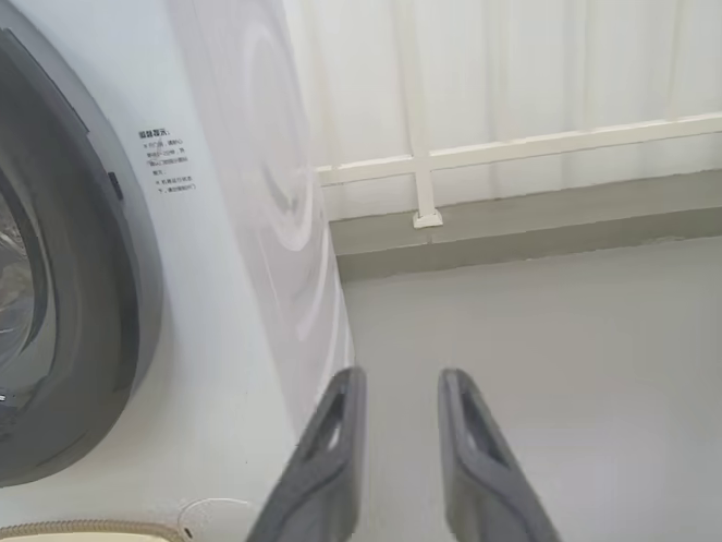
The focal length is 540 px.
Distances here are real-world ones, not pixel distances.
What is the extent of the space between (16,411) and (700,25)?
4.811ft

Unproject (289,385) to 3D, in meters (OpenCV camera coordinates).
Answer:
(-0.071, 0.112, 0.517)

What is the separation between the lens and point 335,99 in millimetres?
1329

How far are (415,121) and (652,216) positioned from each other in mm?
588

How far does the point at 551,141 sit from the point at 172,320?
1103mm

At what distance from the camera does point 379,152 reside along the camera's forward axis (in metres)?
1.37

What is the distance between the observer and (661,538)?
22.09 inches

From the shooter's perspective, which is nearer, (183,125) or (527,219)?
(183,125)

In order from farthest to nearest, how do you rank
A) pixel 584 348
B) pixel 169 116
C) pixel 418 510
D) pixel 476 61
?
pixel 476 61
pixel 584 348
pixel 418 510
pixel 169 116

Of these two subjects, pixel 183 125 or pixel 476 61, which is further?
pixel 476 61

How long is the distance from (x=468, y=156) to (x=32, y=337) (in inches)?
42.32

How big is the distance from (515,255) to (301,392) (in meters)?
0.87

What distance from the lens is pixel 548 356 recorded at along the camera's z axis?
36.36 inches

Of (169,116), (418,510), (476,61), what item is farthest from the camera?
(476,61)

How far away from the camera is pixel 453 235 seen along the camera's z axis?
4.204 feet

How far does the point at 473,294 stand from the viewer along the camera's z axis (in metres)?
1.19

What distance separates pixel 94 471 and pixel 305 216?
14.39 inches

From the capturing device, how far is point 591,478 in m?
0.66

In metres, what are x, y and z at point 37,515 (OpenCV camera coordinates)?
(-0.362, 0.271, 0.574)

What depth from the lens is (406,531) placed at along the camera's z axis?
0.63 meters

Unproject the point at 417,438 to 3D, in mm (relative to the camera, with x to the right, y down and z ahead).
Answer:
(84, 254, 783)

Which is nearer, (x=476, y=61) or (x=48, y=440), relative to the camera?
(x=48, y=440)

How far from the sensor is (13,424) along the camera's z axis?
18.83 inches
